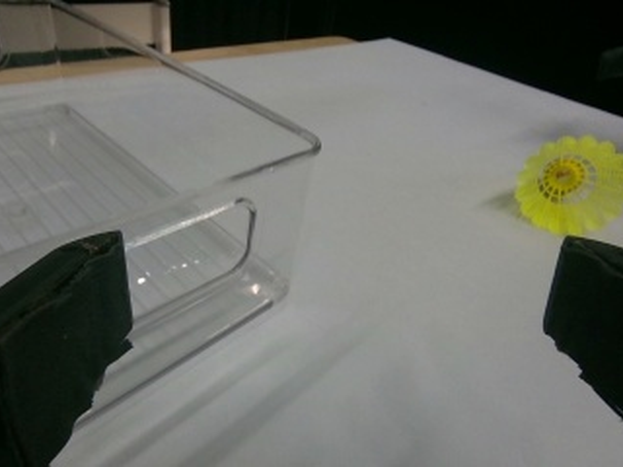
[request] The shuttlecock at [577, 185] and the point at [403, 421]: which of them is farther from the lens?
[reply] shuttlecock at [577, 185]
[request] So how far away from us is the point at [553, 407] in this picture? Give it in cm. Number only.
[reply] 18.0
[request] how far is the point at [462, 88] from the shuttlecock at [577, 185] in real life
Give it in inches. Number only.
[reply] 11.1
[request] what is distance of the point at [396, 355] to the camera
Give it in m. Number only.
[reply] 0.188
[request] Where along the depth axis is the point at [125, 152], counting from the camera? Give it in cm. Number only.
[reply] 28.1
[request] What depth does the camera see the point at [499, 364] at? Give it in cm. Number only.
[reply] 19.4
